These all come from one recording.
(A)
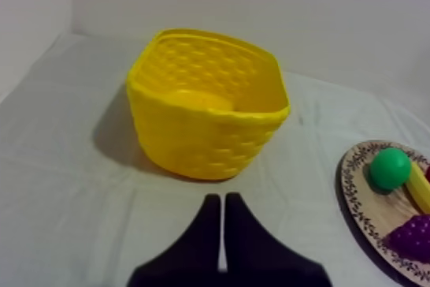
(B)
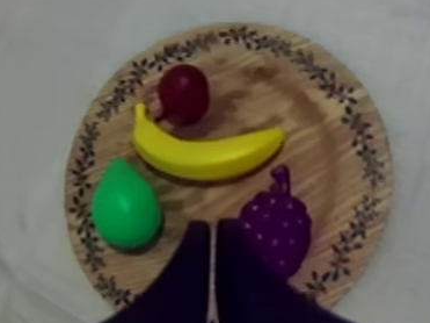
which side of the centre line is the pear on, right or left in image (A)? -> Right.
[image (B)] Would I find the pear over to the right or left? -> Left.
